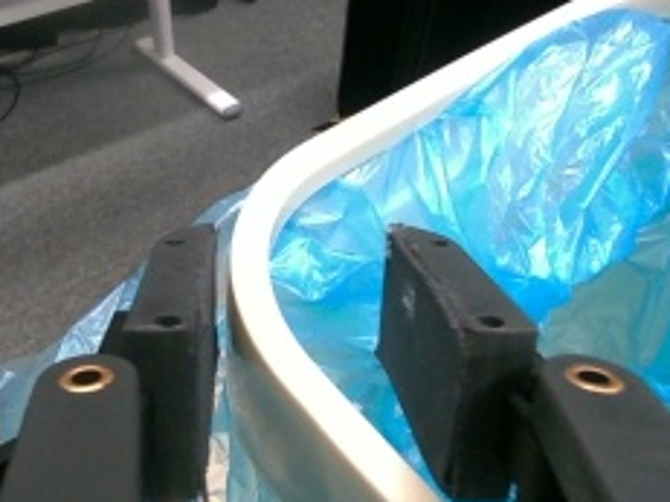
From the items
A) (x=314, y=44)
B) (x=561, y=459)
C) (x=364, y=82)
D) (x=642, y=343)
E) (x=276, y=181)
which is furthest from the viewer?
(x=314, y=44)

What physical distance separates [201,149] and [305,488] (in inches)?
62.45

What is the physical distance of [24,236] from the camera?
1324mm

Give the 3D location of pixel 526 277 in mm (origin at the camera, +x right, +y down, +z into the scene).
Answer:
(42, 6, 149)

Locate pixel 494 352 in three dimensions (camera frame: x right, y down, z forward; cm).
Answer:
(1.7, 1.1, 7.4)

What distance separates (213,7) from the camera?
2.176m

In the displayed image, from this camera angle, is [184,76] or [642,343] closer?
[642,343]

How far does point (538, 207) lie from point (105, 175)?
148.2cm

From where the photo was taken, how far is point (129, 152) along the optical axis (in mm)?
1566

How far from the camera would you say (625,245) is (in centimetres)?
17.9

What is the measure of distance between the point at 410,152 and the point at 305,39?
2053mm

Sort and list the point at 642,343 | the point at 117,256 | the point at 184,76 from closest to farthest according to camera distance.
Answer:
1. the point at 642,343
2. the point at 117,256
3. the point at 184,76

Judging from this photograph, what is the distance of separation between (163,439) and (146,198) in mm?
1451

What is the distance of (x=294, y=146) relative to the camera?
1.654 meters

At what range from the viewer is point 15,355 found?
3.666ft

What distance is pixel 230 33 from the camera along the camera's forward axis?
80.69 inches

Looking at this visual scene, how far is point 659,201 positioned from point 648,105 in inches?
1.04

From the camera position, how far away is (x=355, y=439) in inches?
2.89

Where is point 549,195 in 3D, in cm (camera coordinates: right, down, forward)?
(4.9, -1.3, 15.6)

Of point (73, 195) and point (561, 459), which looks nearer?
point (561, 459)

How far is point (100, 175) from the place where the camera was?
1.489m

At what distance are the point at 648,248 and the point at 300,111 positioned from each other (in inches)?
64.25

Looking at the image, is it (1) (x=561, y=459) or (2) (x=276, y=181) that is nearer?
(1) (x=561, y=459)
